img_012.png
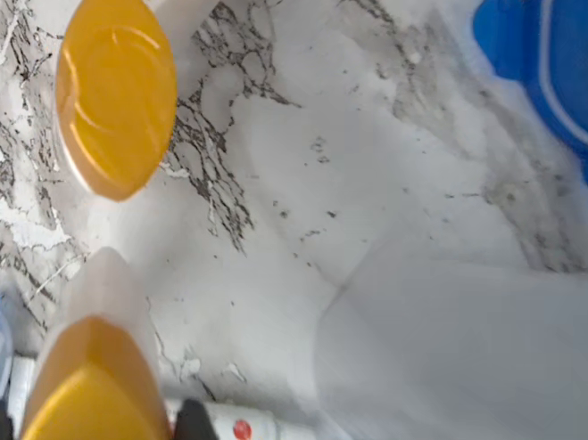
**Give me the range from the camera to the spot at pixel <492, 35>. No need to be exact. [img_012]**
approximately 273mm

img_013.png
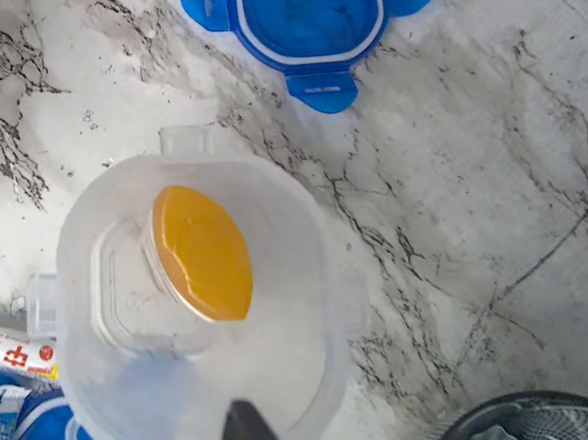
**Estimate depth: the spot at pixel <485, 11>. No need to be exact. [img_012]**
approximately 272mm

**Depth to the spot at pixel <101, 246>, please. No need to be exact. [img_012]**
approximately 223mm

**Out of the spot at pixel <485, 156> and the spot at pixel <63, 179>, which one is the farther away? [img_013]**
the spot at pixel <485, 156>

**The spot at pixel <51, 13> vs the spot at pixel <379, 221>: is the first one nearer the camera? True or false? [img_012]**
true

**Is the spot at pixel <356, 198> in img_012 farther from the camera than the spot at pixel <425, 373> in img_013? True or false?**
false

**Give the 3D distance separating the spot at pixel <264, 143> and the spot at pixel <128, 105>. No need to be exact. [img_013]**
approximately 73mm

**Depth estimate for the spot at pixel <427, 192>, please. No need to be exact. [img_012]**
approximately 271mm

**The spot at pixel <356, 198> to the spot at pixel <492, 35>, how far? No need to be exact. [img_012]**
approximately 84mm

